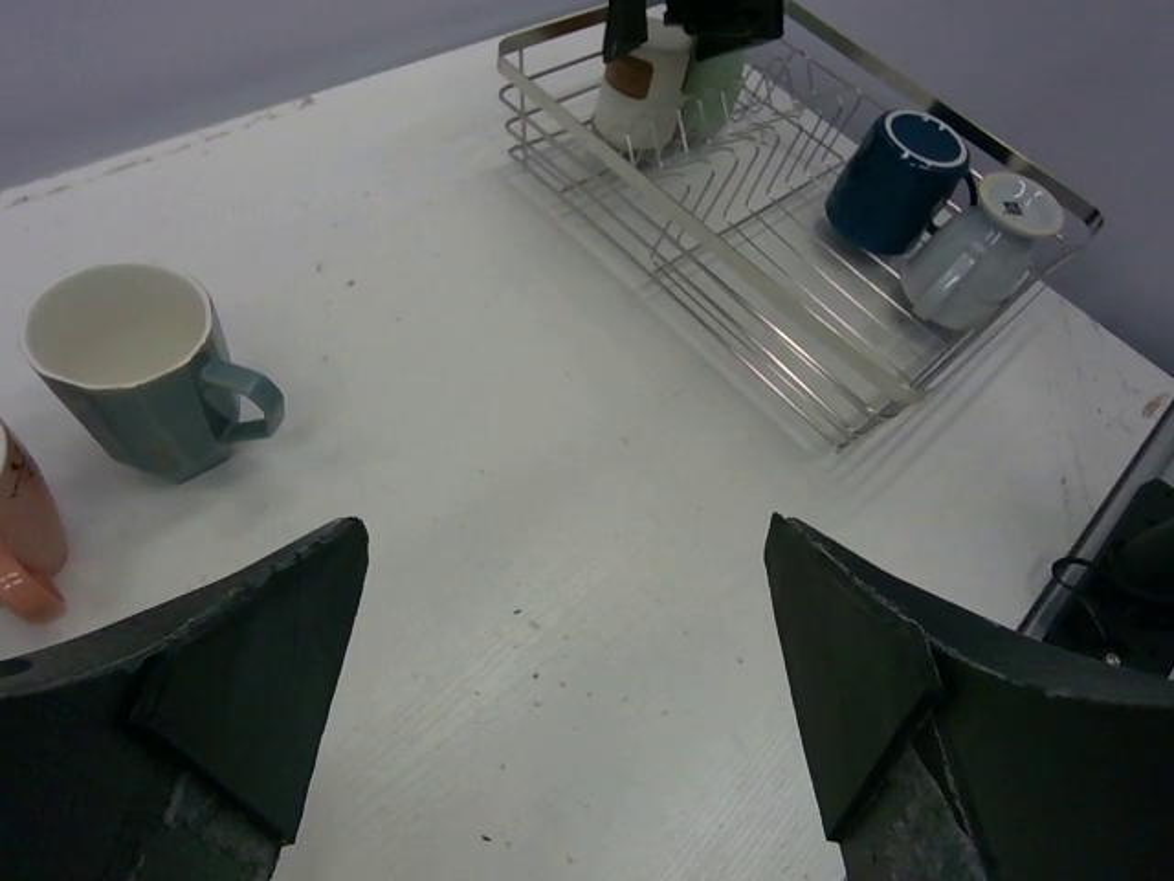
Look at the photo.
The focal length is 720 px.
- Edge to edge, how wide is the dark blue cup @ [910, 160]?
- 8.2 centimetres
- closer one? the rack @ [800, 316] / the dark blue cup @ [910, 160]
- The rack
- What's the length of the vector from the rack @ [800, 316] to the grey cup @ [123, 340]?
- 37.5 centimetres
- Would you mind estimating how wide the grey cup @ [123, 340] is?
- 8.2 centimetres
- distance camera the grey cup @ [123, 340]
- 34.3 centimetres
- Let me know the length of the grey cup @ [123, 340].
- 12.0 centimetres
